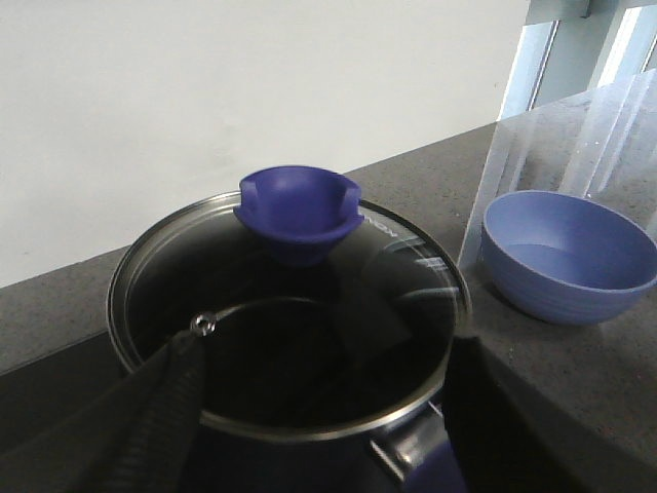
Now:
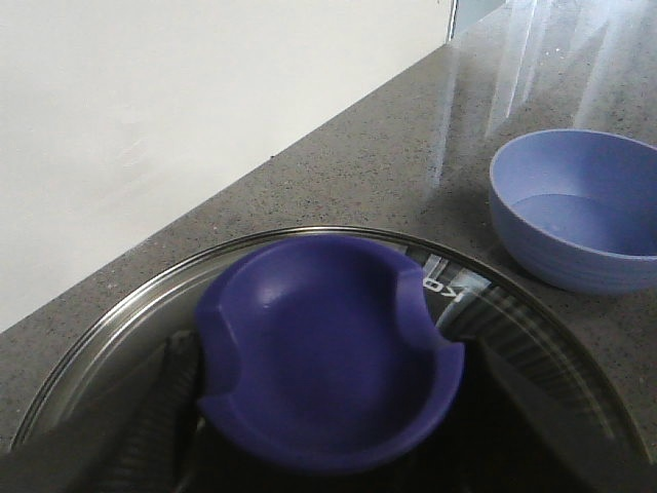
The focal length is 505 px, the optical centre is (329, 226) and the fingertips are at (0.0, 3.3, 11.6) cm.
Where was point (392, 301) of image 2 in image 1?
[341, 203]
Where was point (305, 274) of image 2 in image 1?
[301, 181]
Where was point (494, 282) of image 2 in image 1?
[428, 243]
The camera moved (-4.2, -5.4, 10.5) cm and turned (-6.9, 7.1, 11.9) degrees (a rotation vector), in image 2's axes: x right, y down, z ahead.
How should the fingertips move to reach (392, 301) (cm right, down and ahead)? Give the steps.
Same point in image 1: (341, 203)
Lens distortion: small
Without the rotation = (341, 203) rotated by (6.9, -7.1, -11.9) degrees = (267, 146)
Parallax in y = 146 − 301 = -155 px
Pixels from centre = 146 − 226 = -80 px
Depth = (focal length × move down − pixels from centre × move ahead) ÷ parallax = (505 × (-5.4) − (-80) × 10.5) ÷ (-155) = (-2727 − (-840)) ÷ (-155) = -1887 ÷ (-155) = 12.2 cm
Right of the camera = (x − centre x) × depth ÷ focal length = (392 − 329) × 12.2 ÷ 505 = 1.5 cm
Down from the camera = (y − centre y) × depth ÷ focal length = (301 − 226) × 12.2 ÷ 505 = 1.8 cm
Offset = (right, down, depth) − fingertips = (1.5, 1.8, 12.2) − (0.0, 3.3, 11.6) = (1.5, -1.5, 0.6) cm
Between the fingers? maybe
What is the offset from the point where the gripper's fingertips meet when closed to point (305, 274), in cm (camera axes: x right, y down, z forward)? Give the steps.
Same point in image 1: (301, 181)
Lens distortion: small
Without the rotation = (301, 181) rotated by (6.9, -7.1, -11.9) degrees = (221, 132)
Parallax in y = 132 − 274 = -142 px
Pixels from centre = 132 − 226 = -94 px
Depth = (focal length × move down − pixels from centre × move ahead) ÷ parallax = (505 × (-5.4) − (-94) × 10.5) ÷ (-142) = (-2727 − (-987)) ÷ (-142) = -1740 ÷ (-142) = 12.3 cm
Right of the camera = (x − centre x) × depth ÷ focal length = (305 − 329) × 12.3 ÷ 505 = -0.6 cm
Down from the camera = (y − centre y) × depth ÷ focal length = (274 − 226) × 12.3 ÷ 505 = 1.2 cm
Offset = (right, down, depth) − fingertips = (-0.6, 1.2, 12.3) − (0.0, 3.3, 11.6) = (-0.6, -2.1, 0.7) cm
Between the fingers? maybe
